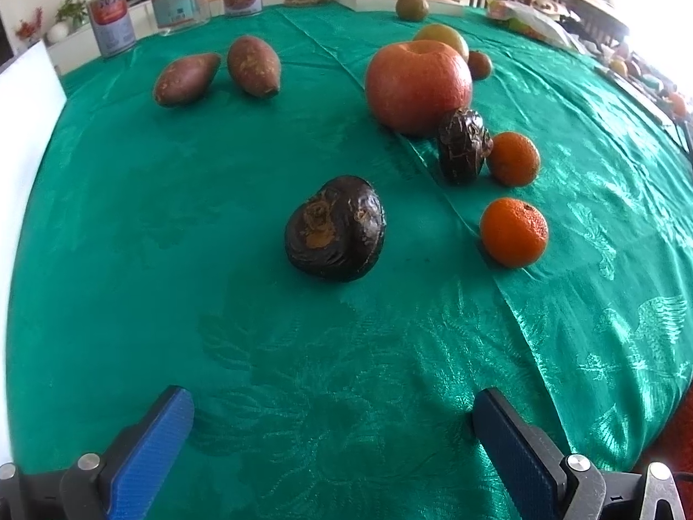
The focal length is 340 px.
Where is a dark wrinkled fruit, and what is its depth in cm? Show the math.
Pixel: (335, 236)
Endpoints: (299, 269), (379, 198)
Span in pixels = √((379 - 299)² + (269 - 198)²) = 107 px
True span ≈ 4.2 cm
Distance from the camera = focal length · true span / span in pixels = 340 · 4.2 / 107 = 13.3 cm
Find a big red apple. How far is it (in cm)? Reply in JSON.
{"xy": [419, 86], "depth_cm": 15.5}
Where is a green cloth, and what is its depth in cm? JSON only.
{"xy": [335, 451], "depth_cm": 10.5}
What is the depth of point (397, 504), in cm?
9.5
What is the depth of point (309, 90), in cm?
22.6
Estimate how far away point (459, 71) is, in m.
0.15
